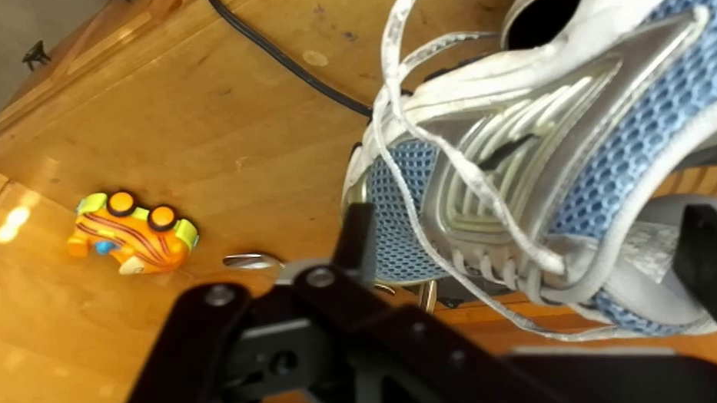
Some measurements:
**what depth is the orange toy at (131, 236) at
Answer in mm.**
595

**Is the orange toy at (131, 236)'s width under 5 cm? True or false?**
false

